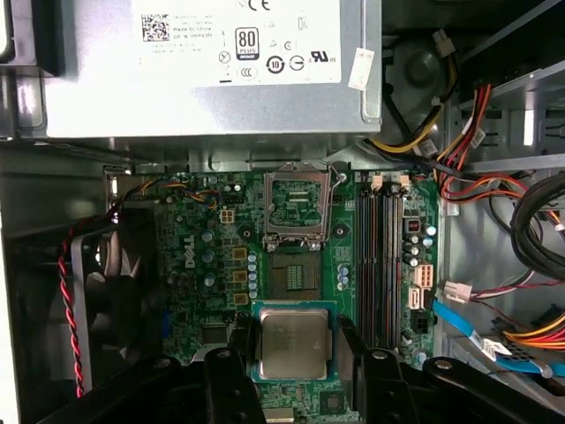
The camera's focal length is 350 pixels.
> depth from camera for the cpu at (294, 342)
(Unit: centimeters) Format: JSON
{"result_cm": 16}
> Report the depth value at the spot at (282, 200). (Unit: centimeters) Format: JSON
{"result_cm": 28}
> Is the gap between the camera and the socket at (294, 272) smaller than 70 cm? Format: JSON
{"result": true}
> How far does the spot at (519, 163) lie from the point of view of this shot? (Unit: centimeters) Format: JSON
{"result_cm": 21}
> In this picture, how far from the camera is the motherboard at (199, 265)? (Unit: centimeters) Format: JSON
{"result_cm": 28}
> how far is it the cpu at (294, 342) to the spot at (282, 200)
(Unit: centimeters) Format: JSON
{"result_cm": 14}
